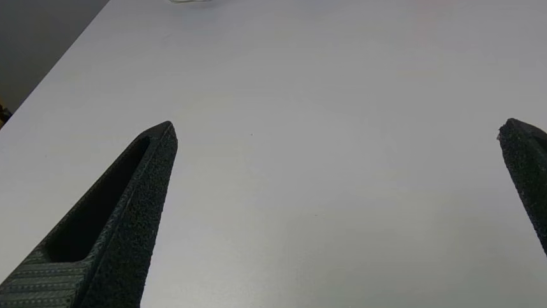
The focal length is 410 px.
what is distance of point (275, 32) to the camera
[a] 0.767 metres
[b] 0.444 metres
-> b
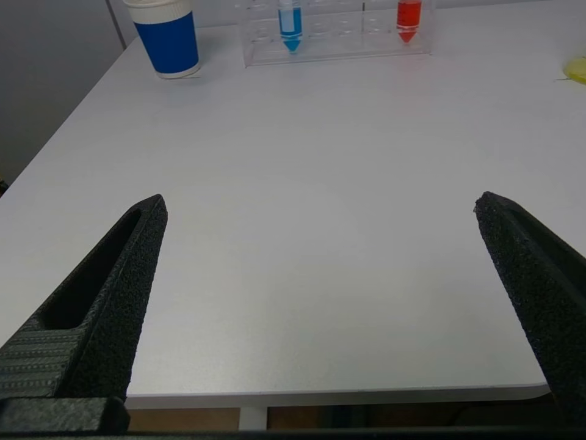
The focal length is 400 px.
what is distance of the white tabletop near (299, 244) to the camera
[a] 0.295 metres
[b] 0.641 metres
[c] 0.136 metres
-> a
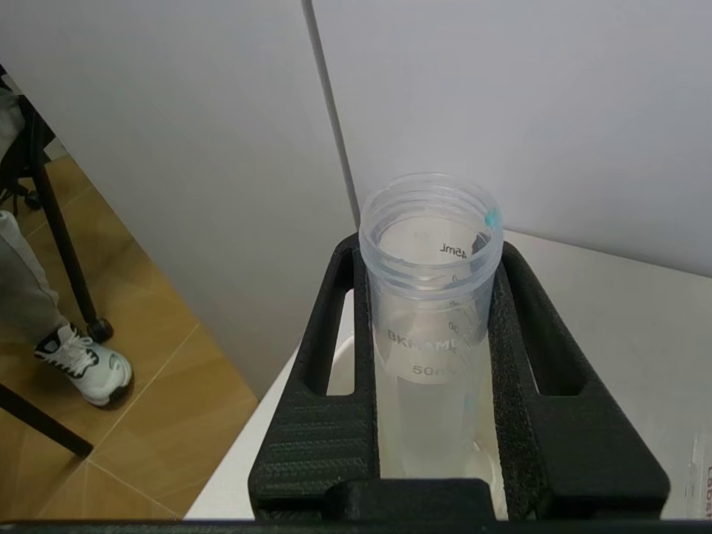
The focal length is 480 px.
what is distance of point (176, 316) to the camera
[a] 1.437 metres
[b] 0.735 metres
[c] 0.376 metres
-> a
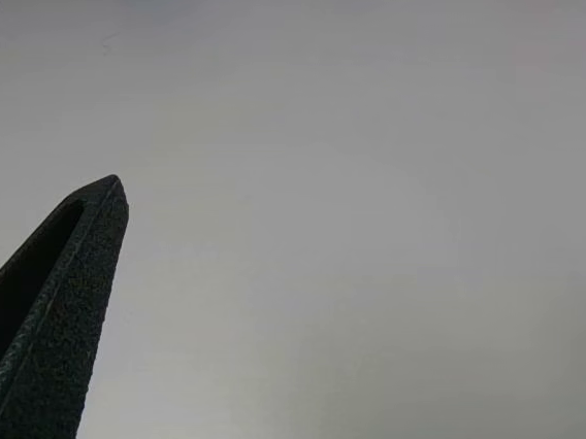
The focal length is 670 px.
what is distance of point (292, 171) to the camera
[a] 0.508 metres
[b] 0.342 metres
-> b
